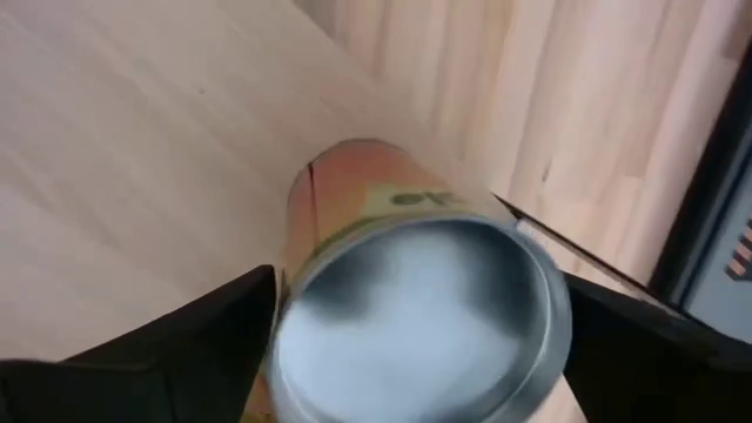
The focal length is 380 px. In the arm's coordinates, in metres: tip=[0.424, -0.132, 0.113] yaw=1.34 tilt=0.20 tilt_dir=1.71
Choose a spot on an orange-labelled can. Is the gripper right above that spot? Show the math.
Orange-labelled can: pixel (411, 295)
Where the gripper would land: (410, 279)
Gap right in the picture ~ -0.004 m
Gap up in the picture ~ 0.003 m
Picture right, in the arm's axes = (cos(yaw), sin(yaw)) = (cos(1.34), sin(1.34)) = (0.229, 0.973)
Picture up, in the arm's axes = (-sin(yaw), cos(yaw)) = (-0.973, 0.229)
Move = gap right * picture right + gap up * picture up = -0.004 * (0.229, 0.973) + 0.003 * (-0.973, 0.229) = (-0.004, -0.003) m
Target = tip + move = (0.424, -0.132) + (-0.004, -0.003) = (0.420, -0.135) m
Distance to move = sqrt((-0.004)**2 + (-0.003)**2) = 0.005 m
Lined up (within 0.02 m)? 0.005 < 0.02, so yes
